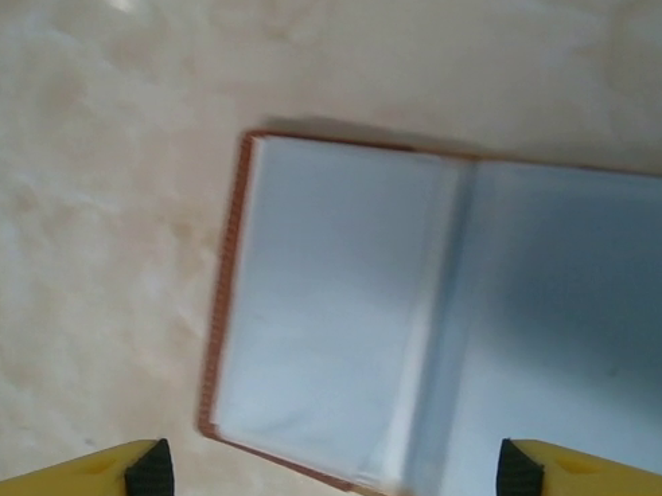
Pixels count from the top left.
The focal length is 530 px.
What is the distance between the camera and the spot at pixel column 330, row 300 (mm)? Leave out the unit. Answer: 155
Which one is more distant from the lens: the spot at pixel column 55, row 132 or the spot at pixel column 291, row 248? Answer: spot at pixel column 55, row 132
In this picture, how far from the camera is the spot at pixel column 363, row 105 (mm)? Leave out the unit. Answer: 161
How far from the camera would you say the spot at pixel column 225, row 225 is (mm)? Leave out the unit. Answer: 177
